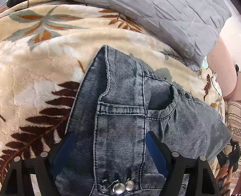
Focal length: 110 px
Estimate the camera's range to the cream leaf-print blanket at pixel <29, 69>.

11.2 cm

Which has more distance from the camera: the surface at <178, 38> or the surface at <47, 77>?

the surface at <178, 38>

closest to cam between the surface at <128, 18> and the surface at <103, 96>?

the surface at <103, 96>

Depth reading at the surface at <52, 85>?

12.3 cm

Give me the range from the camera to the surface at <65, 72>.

13.5 cm

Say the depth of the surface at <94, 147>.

11.2 cm

